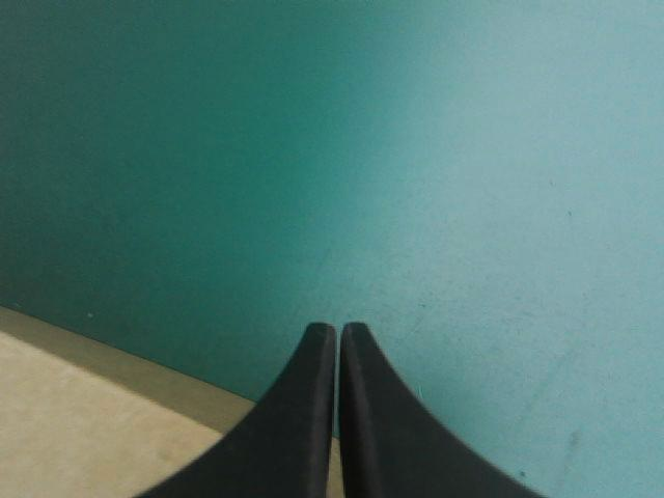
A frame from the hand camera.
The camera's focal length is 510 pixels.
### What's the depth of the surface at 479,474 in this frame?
65 millimeters

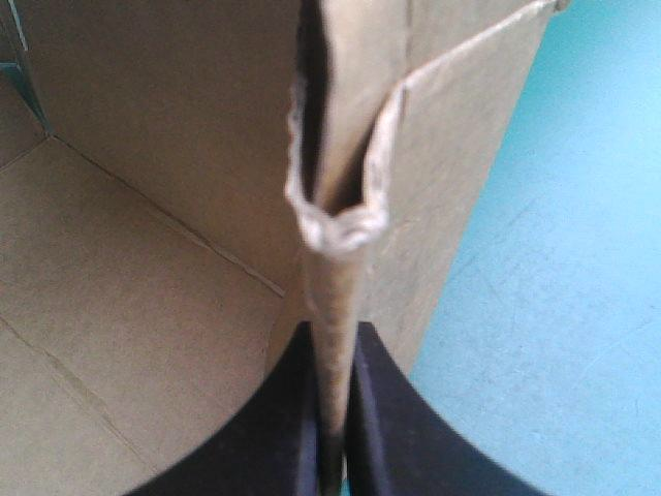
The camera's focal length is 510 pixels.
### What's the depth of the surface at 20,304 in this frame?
266 millimeters

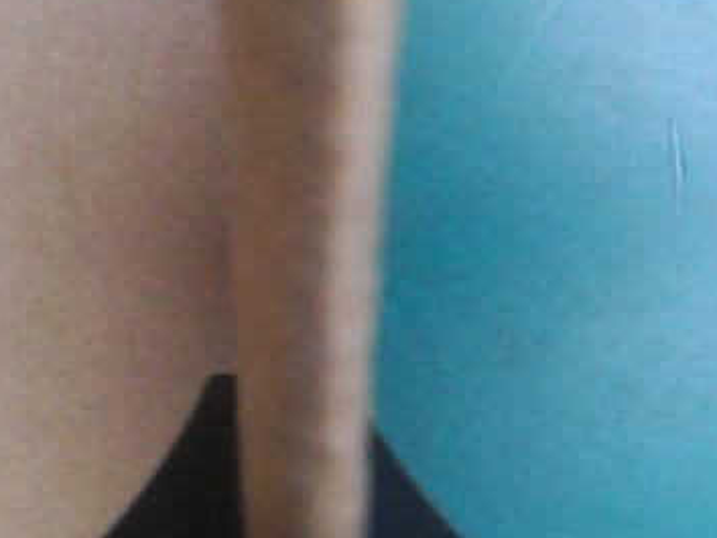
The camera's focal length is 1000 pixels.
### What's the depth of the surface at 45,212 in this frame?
149 millimeters

